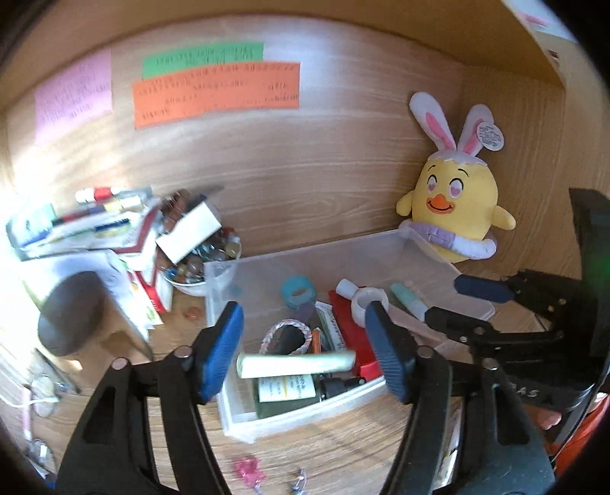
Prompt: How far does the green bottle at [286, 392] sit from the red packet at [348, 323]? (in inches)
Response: approx. 4.2 inches

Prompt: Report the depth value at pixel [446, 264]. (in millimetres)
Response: approx. 232 millimetres

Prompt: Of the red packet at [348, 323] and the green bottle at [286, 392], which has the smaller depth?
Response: the green bottle

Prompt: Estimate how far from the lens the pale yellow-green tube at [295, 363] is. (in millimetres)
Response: approx. 170 millimetres

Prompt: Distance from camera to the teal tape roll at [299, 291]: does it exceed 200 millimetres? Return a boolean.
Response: true

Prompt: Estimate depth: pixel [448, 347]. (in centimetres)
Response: approx. 15.5 centimetres

